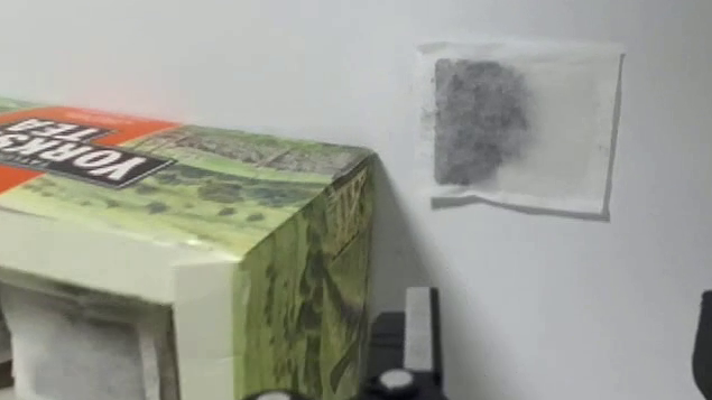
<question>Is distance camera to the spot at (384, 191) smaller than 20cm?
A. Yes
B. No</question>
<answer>B.</answer>
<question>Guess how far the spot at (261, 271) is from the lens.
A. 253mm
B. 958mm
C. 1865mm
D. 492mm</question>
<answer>A.</answer>
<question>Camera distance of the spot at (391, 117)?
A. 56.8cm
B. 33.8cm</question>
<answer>B.</answer>
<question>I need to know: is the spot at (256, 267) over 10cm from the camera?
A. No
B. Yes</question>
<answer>B.</answer>
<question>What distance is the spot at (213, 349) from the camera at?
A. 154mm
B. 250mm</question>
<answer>B.</answer>
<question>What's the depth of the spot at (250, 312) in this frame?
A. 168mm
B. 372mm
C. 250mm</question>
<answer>C.</answer>
